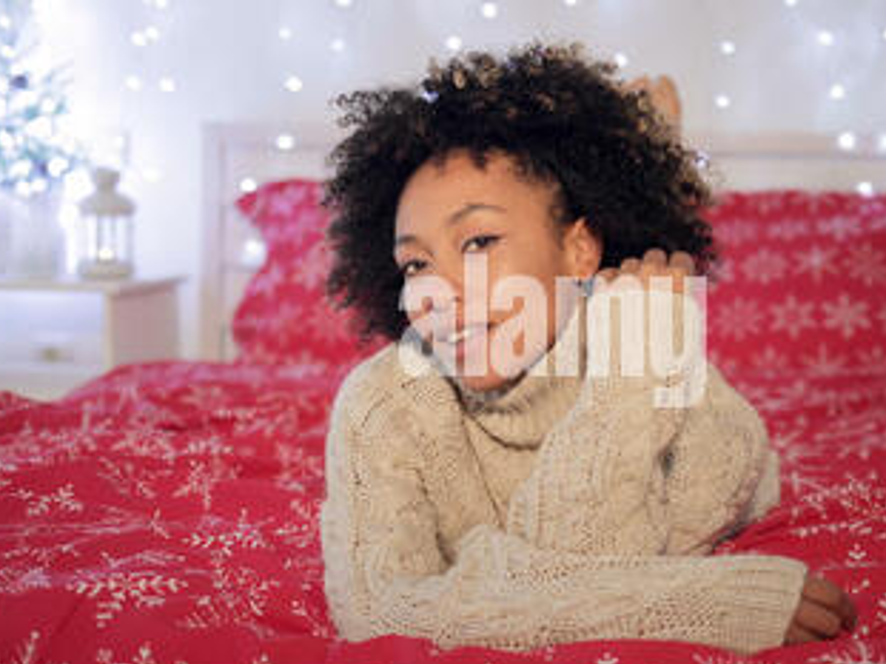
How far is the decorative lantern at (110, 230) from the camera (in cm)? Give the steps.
Edge pixels: (106, 167), (106, 279)
True span: about 24.1 cm
Apparent span = 279 - 167 = 112 px
Focal length: about 1180 px
Depth = focal length * true span / apparent span = 1180 * 24.1 / 112 = 253.9 cm
